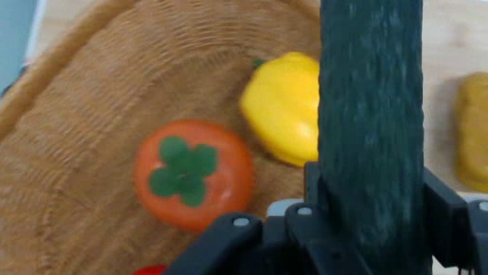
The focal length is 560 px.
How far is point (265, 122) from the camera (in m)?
0.401
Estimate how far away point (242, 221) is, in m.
0.146
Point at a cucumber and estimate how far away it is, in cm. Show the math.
Location: (370, 110)
Opposite edges: (320, 94), (421, 90)
Size in pixels = sqrt((421 - 320)^2 + (94 - 90)^2) = 101 px
True size ≈ 2.9 cm
Distance = focal length * true size / size in pixels = 560 * 2.9 / 101 = 16.1 cm
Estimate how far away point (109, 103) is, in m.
0.471
